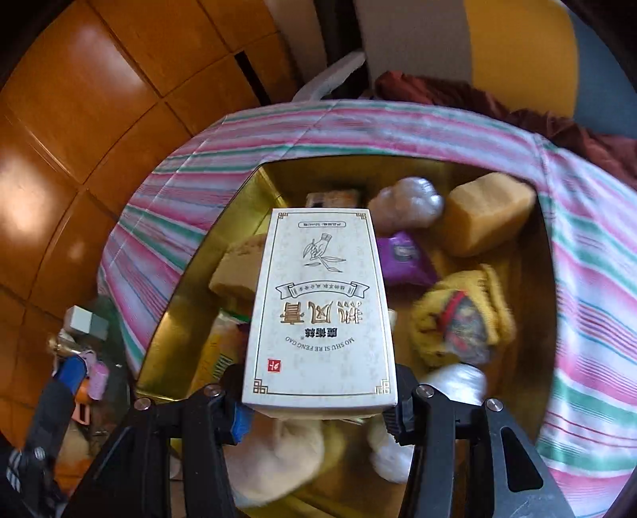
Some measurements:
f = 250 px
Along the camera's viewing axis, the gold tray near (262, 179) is 25.2cm out.
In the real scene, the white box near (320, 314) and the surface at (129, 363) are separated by 35.2cm, point to point.
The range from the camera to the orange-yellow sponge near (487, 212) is 12.2cm.
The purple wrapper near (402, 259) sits 15.9cm from the camera.
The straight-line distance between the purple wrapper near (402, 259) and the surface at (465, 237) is 4.7cm.
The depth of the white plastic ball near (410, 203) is 16.9cm.
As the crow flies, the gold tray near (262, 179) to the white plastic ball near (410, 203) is 16.4cm.
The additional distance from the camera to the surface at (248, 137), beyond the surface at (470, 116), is 15.9cm.
